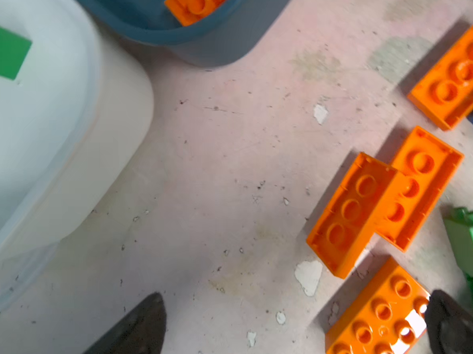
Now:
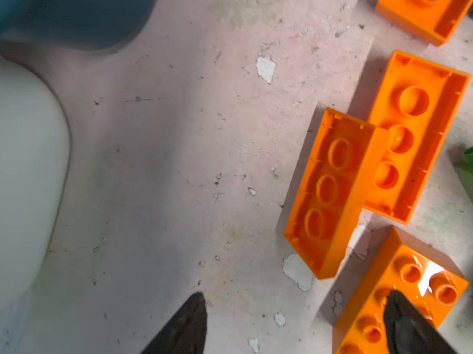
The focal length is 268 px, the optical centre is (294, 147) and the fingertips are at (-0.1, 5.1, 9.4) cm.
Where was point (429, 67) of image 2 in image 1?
[437, 142]
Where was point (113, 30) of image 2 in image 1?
[221, 58]
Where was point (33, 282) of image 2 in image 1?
[69, 234]
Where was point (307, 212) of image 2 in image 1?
[330, 225]
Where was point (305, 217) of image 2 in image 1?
[328, 229]
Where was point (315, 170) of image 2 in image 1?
[342, 195]
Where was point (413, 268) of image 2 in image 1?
[406, 285]
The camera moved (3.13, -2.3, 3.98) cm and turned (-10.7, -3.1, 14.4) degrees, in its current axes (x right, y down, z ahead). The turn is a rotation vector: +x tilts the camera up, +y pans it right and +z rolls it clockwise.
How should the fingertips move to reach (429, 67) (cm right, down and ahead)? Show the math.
In image 1: (437, 142)
Lens distortion: small
Corrected for the turn = (437, 142) rotated by (10.7, 3.1, -14.4) degrees = (449, 51)
Shift in x = 449 - 429 = 20 px
Pixels from centre = 449 - 294 = 155 px
Depth = (focal length · move right - pixels from centre · move ahead) / shift = (268 · 3.13 - 155 · 3.98) / 20 = (838.84 - 616.9) / 20 = 221.94 / 20 = 11.1 cm
Right of the camera ≈ 5.6 cm
Down from the camera ≈ -3.1 cm
From the fingertips = (right, down, depth) - fingertips = (5.6, -3.1, 11.1) - (-0.1, 5.1, 9.4) = (5.7, -8.2, 1.7) cm
Would the fingertips close on that exact spot? no
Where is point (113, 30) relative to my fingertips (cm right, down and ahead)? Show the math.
In image 1: (221, 58)
Lens distortion: small
Corrected for the turn = (221, 58) rotated by (10.7, 3.1, -14.4) degrees = (204, 22)
Shift in x = 204 - 113 = 91 px
Pixels from centre = 204 - 294 = -90 px
Depth = (focal length · move right - pixels from centre · move ahead) / shift = (268 · 3.13 - (-90) · 3.98) / 91 = (838.84 - (-358.2)) / 91 = 1197.04 / 91 = 13.2 cm
Right of the camera ≈ -8.9 cm
Down from the camera ≈ -5.4 cm
From the fingertips = (right, down, depth) - fingertips = (-8.9, -5.4, 13.2) - (-0.1, 5.1, 9.4) = (-8.8, -10.5, 3.8) cm
Would the fingertips close on that exact spot? no
